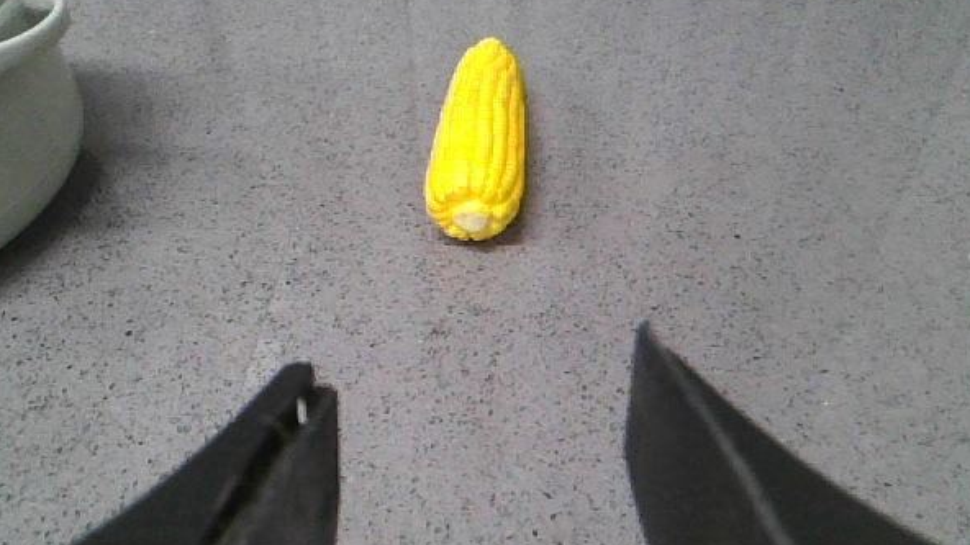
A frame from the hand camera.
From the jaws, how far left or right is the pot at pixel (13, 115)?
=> 21.7 centimetres to the left
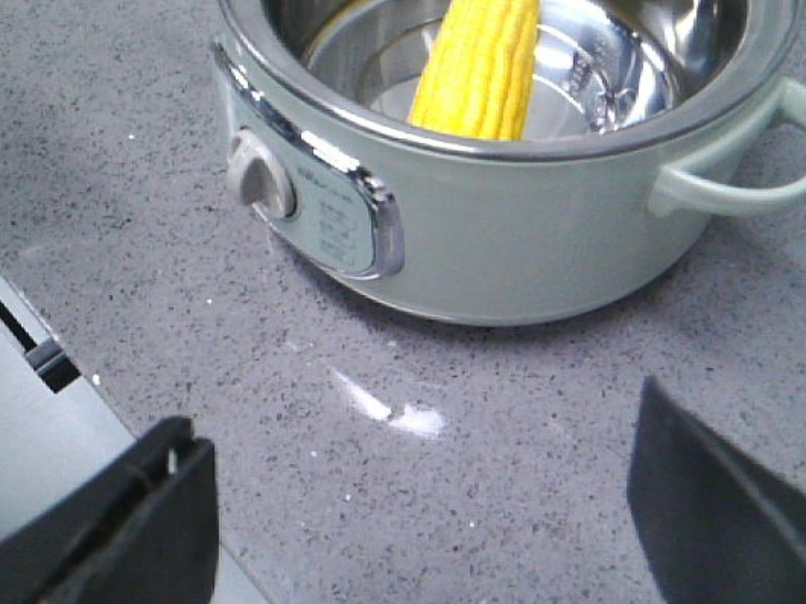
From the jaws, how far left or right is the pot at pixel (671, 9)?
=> 12.3 centimetres to the right
